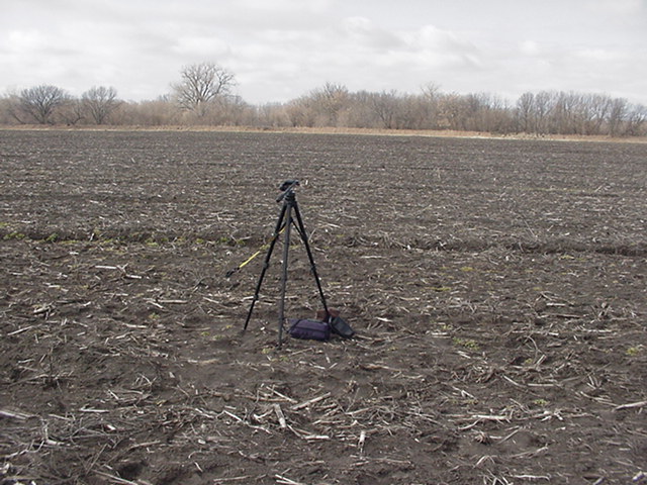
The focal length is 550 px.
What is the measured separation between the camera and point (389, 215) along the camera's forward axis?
11703 millimetres

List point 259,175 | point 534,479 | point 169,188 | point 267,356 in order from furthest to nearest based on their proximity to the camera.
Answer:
1. point 259,175
2. point 169,188
3. point 267,356
4. point 534,479

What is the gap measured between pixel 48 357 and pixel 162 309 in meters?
1.38

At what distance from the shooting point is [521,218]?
11617 millimetres

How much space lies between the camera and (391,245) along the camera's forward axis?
9.14 metres

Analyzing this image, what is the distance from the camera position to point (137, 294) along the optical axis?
6.57 metres

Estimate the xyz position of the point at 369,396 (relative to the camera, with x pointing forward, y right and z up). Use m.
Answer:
(4.48, 0.38, -1.26)

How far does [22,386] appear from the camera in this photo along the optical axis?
14.8 ft

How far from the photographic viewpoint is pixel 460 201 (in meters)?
13.9

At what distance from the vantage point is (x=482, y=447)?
152 inches

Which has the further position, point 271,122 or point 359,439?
point 271,122

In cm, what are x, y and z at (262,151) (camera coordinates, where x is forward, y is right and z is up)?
(2977, -333, 498)

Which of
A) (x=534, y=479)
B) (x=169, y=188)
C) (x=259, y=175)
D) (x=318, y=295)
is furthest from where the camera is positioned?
(x=259, y=175)

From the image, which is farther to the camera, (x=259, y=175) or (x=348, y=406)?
(x=259, y=175)

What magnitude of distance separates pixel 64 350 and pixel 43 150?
2562 centimetres

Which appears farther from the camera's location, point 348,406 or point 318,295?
point 318,295

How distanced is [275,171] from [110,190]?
697 centimetres

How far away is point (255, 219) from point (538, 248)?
530 centimetres

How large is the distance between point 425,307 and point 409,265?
1772mm

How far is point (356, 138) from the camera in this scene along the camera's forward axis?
147 ft

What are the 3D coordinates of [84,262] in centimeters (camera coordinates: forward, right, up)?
(783, -342, -28)

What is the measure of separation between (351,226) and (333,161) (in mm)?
14543

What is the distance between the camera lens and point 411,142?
40312mm
